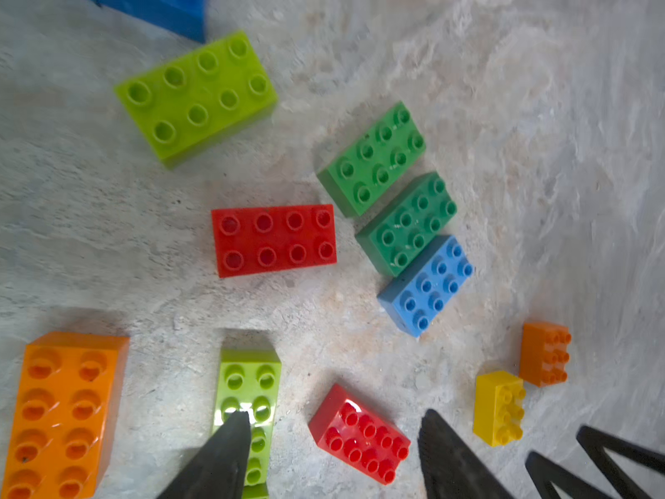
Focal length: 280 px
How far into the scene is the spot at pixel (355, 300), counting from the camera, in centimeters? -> 18.1 centimeters
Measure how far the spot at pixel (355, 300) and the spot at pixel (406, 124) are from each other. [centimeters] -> 10.5 centimeters
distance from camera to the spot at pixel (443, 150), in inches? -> 8.0 inches
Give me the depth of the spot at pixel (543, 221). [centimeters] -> 24.4 centimeters
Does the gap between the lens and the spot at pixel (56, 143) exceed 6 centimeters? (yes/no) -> yes
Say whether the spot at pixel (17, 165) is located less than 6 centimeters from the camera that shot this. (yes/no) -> no
